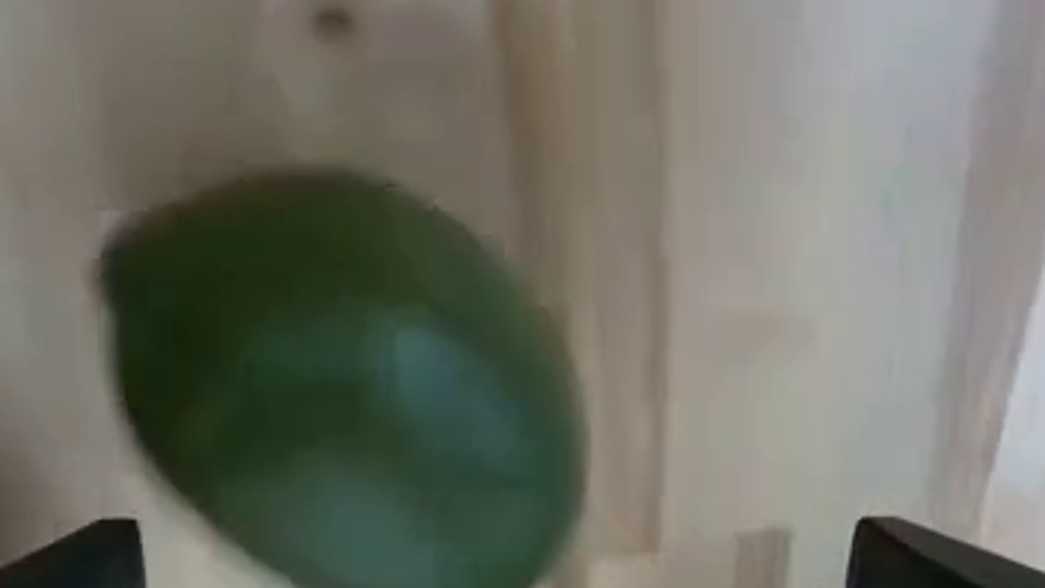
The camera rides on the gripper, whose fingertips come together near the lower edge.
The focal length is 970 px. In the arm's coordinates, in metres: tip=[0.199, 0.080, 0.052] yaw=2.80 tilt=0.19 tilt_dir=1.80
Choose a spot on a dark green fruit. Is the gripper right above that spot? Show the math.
Dark green fruit: pixel (351, 396)
Where the gripper would land: (502, 495)
Error right in the picture ≈ -0.018 m
Error up in the picture ≈ 0.015 m
Picture right, in the arm's axes = (cos(yaw), sin(yaw)) = (cos(2.80), sin(2.80)) = (-0.942, 0.335)
Picture up, in the arm's axes = (-sin(yaw), cos(yaw)) = (-0.335, -0.942)
Move = error right × picture right + error up × picture up = -0.018 × (-0.942, 0.335) + 0.015 × (-0.335, -0.942) = (0.012, -0.020) m
Target = tip + move = (0.199, 0.080) + (0.012, -0.020) = (0.211, 0.060) m
Length of the move = √(0.012² + (-0.020)²) = 0.023 m
Lined up (within 0.02 m)? 0.023 ≥ 0.02, so no
